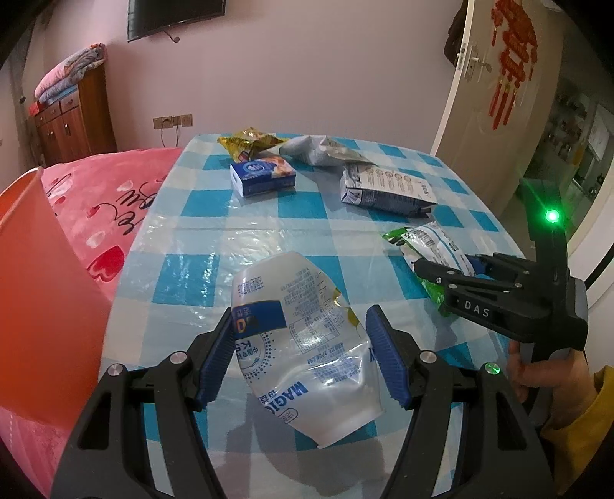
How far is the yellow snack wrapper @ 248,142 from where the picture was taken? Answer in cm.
31.3 centimetres

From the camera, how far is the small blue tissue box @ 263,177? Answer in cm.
27.1 centimetres

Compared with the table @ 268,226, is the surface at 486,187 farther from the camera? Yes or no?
yes

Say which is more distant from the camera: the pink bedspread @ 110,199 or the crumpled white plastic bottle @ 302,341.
the pink bedspread

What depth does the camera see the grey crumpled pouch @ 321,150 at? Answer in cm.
27.7 centimetres

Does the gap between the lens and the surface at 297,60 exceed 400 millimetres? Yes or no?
yes

